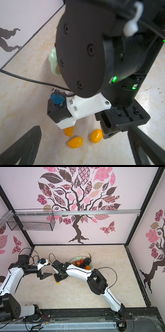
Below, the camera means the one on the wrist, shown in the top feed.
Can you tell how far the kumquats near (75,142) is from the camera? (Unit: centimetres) The camera is 24.3 centimetres from the kumquats near (75,142).
